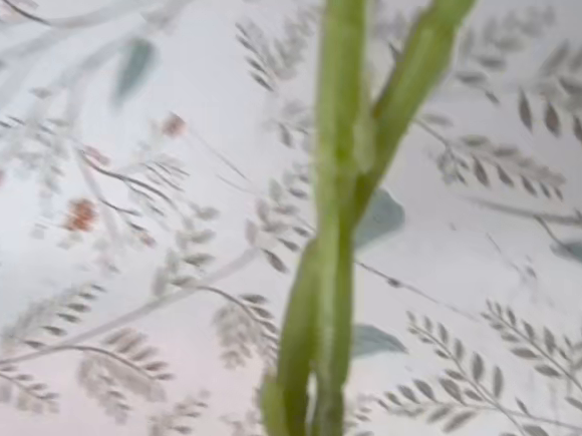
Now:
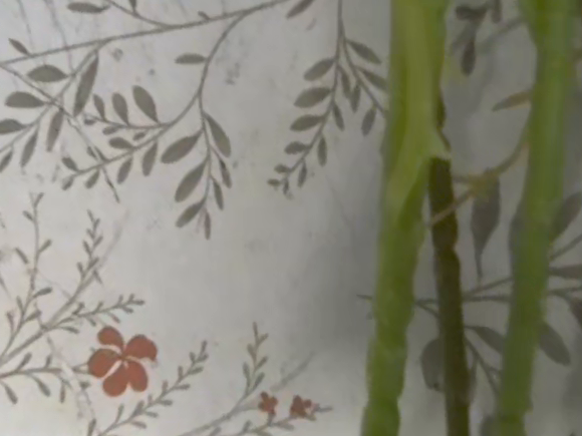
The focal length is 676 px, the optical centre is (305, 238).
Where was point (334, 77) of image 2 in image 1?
out of view
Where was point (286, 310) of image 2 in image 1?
out of view
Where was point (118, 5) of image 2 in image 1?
out of view
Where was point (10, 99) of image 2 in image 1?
out of view
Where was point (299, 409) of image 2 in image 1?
out of view
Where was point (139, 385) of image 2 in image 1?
out of view
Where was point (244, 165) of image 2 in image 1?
out of view
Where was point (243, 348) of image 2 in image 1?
out of view
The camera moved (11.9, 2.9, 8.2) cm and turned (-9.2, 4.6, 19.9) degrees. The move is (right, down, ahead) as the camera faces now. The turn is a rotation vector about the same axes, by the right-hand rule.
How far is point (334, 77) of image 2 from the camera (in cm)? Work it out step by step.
In image 1: out of view, so can't triangulate
Depth by eye ≈ 12.7 cm
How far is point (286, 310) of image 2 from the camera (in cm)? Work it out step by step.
In image 1: out of view, so can't triangulate
Depth by eye ≈ 13.1 cm
